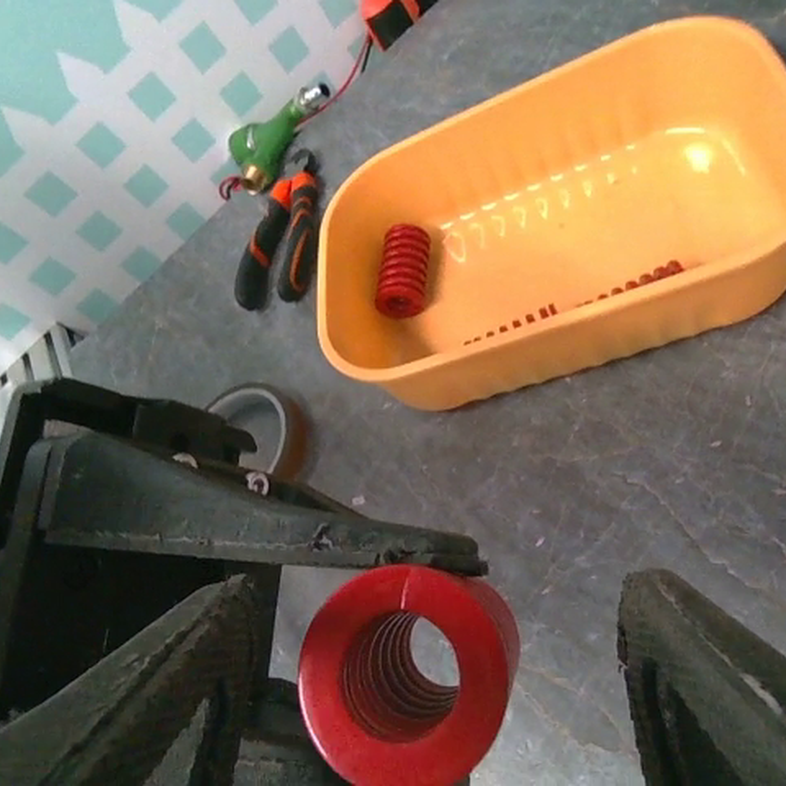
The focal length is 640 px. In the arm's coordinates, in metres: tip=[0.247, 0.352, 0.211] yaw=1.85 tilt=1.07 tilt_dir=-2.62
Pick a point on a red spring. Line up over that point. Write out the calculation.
Red spring: pixel (408, 244)
Spot straight below the gripper: (419, 609)
Offset right in the picture ≈ -0.083 m
Offset up in the picture ≈ 0.252 m
Picture right, in the arm's axes = (cos(yaw), sin(yaw)) = (cos(1.85), sin(1.85)) = (-0.276, 0.961)
Picture up, in the arm's axes = (-sin(yaw), cos(yaw)) = (-0.961, -0.276)
Move = offset right × picture right + offset up × picture up = -0.083 × (-0.276, 0.961) + 0.252 × (-0.961, -0.276) = (-0.219, -0.149) m
New position = tip + move = (0.247, 0.352) + (-0.219, -0.149) = (0.028, 0.203) m
Distance to move = √((-0.219)² + (-0.149)²) = 0.265 m
Lined up before the move (within 0.02 m)? 0.265 ≥ 0.02, so no
